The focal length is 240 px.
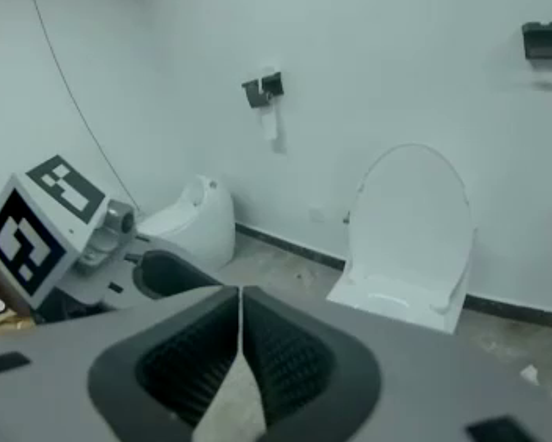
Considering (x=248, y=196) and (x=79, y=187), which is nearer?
(x=79, y=187)

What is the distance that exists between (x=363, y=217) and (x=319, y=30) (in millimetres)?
724

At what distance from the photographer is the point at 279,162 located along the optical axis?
1227mm

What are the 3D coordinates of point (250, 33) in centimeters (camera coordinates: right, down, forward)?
(-9.8, -88.6, 90.3)

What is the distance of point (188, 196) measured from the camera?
1461 mm

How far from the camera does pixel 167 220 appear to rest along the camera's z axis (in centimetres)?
130.9

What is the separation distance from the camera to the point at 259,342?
0.102 m

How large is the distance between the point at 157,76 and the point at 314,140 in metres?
1.316

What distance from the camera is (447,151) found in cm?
74.6

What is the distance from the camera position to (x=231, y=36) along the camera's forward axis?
0.963 meters

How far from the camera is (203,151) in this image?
1.596 meters

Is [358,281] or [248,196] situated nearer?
[358,281]

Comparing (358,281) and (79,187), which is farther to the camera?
(358,281)

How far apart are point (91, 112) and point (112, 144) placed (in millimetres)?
273

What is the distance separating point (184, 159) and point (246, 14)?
46.68 inches

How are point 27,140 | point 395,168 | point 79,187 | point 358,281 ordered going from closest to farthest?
1. point 79,187
2. point 395,168
3. point 358,281
4. point 27,140

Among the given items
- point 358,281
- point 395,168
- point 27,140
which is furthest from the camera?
point 27,140

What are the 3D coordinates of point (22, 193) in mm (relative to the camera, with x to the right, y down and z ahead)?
(-134, -7, 84)

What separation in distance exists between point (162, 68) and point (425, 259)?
1934mm

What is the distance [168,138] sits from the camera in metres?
1.602

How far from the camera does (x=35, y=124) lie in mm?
942

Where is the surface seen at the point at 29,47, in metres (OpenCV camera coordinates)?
(-1.553, -1.026, 0.739)

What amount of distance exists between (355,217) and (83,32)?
6.463 ft
